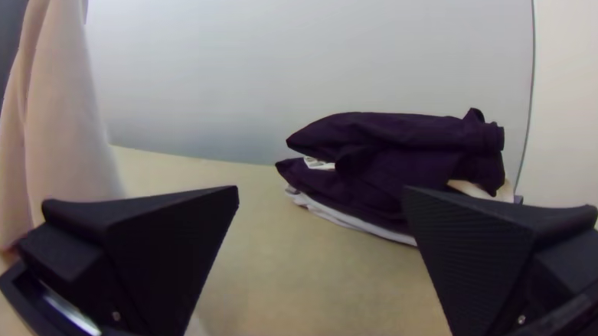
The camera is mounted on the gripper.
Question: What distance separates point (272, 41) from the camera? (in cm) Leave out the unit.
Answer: 61.2

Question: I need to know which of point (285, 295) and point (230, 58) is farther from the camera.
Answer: point (230, 58)

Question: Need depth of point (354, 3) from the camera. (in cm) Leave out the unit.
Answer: 54.3

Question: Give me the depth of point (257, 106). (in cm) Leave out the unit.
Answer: 67.8

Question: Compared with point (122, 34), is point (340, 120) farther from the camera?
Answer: Nope.

